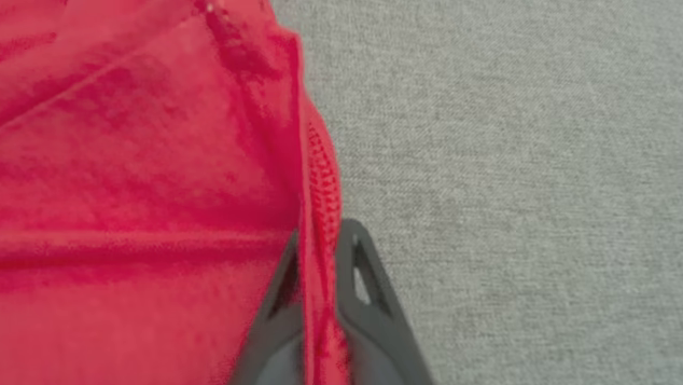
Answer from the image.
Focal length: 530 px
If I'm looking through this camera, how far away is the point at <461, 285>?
The camera depth at the point at <461, 285> is 13.6 centimeters.
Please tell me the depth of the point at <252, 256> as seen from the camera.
The point at <252, 256> sits 12.1 centimeters from the camera.
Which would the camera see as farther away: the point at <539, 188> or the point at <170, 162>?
Comparing the point at <539, 188> with the point at <170, 162>, the object at greater depth is the point at <539, 188>.
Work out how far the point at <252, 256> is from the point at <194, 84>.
The distance of the point at <252, 256> from the point at <194, 84> is about 4.1 centimeters.
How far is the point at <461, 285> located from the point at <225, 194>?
The direct distance between the point at <461, 285> and the point at <225, 194> works out to 6.3 centimeters.
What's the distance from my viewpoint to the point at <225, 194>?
The camera is separated from the point at <225, 194> by 12.1 centimeters.
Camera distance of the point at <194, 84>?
The point at <194, 84> sits 12.1 centimeters from the camera.
